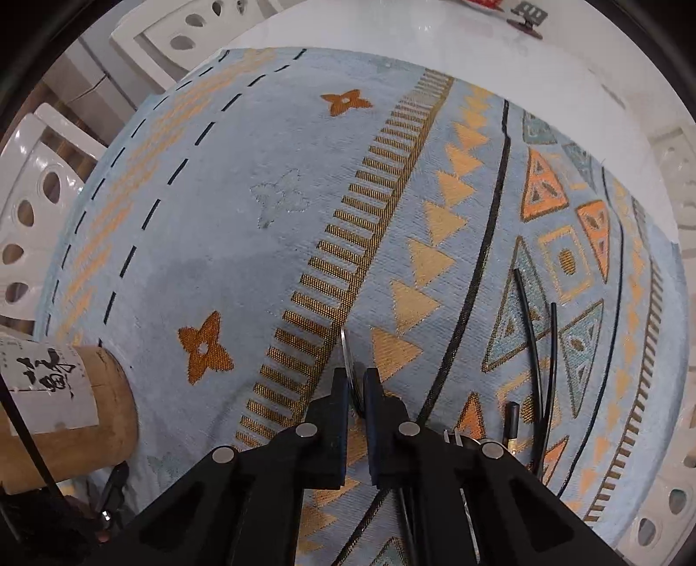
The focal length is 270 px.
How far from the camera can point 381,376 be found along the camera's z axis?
13.4 centimetres

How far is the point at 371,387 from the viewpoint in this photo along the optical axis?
0.348 feet

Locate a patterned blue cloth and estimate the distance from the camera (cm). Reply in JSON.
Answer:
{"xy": [243, 244], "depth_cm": 14.8}

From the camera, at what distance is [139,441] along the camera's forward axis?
131 millimetres

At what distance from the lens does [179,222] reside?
0.154 metres

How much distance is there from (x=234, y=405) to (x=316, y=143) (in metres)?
0.175

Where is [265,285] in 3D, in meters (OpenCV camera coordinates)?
(-0.047, -0.013, 0.144)

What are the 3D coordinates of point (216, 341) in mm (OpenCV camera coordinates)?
(-77, 18, 140)

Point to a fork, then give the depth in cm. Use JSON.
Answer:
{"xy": [346, 348], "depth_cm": 13.6}

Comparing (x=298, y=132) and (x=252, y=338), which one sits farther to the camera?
(x=298, y=132)

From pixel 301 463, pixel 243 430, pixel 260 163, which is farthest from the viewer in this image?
pixel 260 163

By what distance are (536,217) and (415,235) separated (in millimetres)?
94

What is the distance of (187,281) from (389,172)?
145 millimetres

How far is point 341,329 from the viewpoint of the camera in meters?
0.138

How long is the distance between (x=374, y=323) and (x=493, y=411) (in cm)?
8.5

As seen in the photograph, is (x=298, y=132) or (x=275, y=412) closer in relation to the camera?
(x=275, y=412)

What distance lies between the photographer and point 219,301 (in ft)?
0.471

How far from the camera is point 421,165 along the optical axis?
0.151 meters

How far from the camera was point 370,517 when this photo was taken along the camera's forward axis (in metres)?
0.121
